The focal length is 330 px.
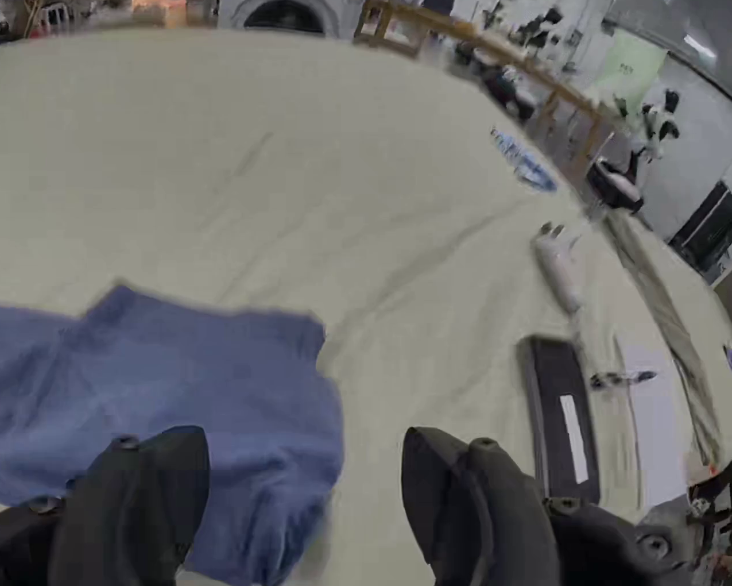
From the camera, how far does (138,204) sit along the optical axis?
228mm

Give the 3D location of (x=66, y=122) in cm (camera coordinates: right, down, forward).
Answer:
(-36.8, -22.2, 25.3)

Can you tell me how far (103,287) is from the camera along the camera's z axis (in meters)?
0.178

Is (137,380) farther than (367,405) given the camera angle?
No

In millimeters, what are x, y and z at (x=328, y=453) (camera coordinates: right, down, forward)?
(-18, 87, 164)

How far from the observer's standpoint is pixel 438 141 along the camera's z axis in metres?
0.486

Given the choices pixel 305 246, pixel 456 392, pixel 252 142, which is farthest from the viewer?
pixel 252 142

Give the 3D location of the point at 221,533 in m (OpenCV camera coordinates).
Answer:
(-0.065, 0.122, 0.123)

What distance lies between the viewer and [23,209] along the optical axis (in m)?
0.177

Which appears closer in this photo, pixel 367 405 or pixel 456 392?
pixel 367 405

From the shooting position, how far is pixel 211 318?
0.633 ft

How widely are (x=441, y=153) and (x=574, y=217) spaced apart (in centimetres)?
29.9

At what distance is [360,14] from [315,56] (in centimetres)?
75.8

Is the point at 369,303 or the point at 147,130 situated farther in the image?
the point at 147,130

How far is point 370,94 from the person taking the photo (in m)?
0.526

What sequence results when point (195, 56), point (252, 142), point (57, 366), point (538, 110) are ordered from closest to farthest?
1. point (57, 366)
2. point (252, 142)
3. point (195, 56)
4. point (538, 110)

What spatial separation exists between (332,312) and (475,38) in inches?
61.54

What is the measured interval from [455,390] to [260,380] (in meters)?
0.138

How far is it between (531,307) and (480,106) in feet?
2.281

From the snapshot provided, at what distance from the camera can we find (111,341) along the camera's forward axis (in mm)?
159

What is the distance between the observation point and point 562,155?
3.340 meters

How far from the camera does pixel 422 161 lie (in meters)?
0.418

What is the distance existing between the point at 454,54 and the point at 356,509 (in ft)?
22.924
